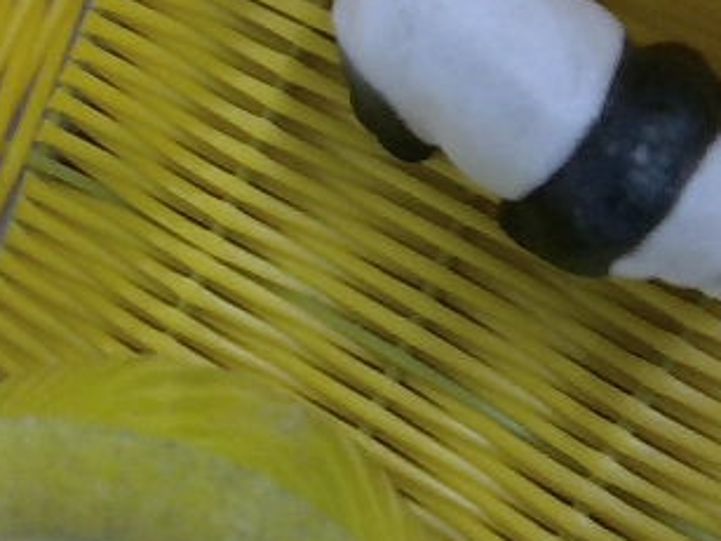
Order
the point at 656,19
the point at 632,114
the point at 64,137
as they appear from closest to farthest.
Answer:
the point at 632,114 → the point at 656,19 → the point at 64,137

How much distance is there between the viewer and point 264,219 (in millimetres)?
193

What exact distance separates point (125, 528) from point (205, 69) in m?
0.104

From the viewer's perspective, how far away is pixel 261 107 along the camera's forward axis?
0.192 m

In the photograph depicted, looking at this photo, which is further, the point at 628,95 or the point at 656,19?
the point at 656,19

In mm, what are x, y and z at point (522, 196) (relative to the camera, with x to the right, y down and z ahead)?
(22, -10, 146)

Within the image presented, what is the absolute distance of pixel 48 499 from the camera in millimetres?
106

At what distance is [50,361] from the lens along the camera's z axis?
0.202 m

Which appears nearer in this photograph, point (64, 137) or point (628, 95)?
point (628, 95)

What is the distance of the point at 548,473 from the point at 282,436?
83 millimetres

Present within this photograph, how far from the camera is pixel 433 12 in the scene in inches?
5.57

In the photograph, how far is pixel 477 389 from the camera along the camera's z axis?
19.0cm

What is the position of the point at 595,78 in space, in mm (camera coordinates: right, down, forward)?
(30, -25, 138)

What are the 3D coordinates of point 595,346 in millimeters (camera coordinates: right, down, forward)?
(39, 13, 184)

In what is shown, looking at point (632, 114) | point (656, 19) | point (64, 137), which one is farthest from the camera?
point (64, 137)

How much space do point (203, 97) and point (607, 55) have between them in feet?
0.259

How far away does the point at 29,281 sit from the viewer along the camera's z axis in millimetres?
202

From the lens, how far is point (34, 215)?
200mm

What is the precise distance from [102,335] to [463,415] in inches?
2.65

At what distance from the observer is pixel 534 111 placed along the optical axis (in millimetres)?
138

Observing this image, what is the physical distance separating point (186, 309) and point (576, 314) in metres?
0.069

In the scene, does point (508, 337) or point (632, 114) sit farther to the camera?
point (508, 337)

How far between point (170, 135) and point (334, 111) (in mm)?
30
